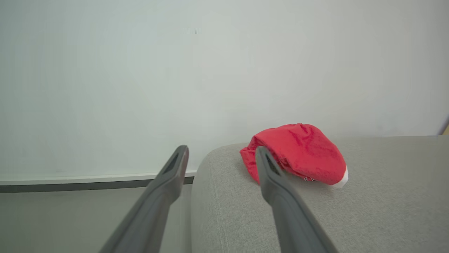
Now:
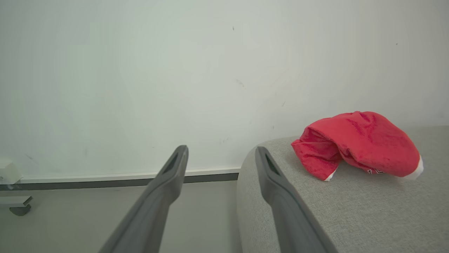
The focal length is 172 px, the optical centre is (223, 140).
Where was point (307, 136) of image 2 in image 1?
[253, 144]
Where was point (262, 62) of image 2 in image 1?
[223, 68]
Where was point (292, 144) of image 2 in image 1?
[240, 151]
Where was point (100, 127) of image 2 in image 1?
[40, 123]
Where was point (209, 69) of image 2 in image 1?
[169, 70]
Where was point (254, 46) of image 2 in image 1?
[216, 52]
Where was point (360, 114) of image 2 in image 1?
[301, 126]
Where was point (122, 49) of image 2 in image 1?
[71, 38]
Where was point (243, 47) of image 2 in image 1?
[205, 52]
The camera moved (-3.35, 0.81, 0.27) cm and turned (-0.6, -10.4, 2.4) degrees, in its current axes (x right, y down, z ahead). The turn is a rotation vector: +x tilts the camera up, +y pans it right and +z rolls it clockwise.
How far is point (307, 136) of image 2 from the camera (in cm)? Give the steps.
Match in image 1: (253, 144)
Lens distortion: small
Without the rotation = (253, 144) rotated by (0.6, 10.4, -2.4) degrees = (287, 140)
Disparity in x = 287 - 307 = -20 px
Pixels from centre = 287 - 223 = 64 px
Depth = (focal length · move right - pixels from centre · move ahead) / disparity = (172 · (-3.35) - 64 · 0.27) / (-20) = (-576.2 - 17.28) / (-20) = -593.48 / (-20) = 29.7 cm
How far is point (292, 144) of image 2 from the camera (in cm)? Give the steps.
Match in image 1: (240, 151)
Lens distortion: small
Without the rotation = (240, 151) rotated by (0.6, 10.4, -2.4) degrees = (273, 148)
Disparity in x = 273 - 292 = -19 px
Pixels from centre = 273 - 223 = 50 px
Depth = (focal length · move right - pixels from centre · move ahead) / disparity = (172 · (-3.35) - 50 · 0.27) / (-19) = (-576.2 - 13.5) / (-19) = -589.7 / (-19) = 31.0 cm
